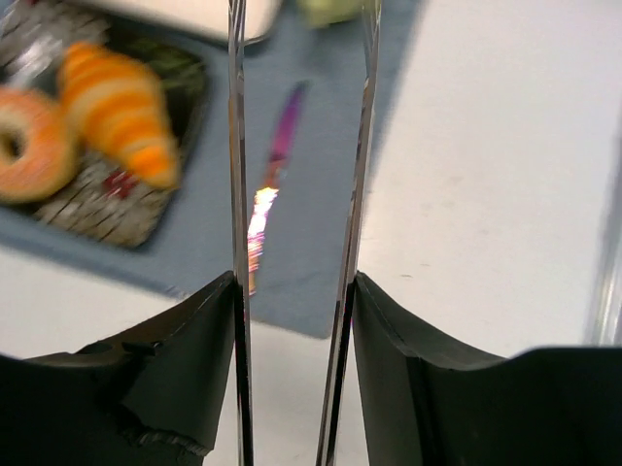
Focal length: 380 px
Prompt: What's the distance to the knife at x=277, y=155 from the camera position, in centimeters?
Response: Approximately 36.8 centimeters.

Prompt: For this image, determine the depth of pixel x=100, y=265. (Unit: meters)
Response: Approximately 0.346 meters.

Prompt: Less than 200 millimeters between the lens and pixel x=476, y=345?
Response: No.

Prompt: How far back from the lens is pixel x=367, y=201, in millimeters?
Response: Approximately 372 millimeters.

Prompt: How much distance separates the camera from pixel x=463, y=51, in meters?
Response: Approximately 0.393 meters.

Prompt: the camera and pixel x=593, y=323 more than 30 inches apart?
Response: No.

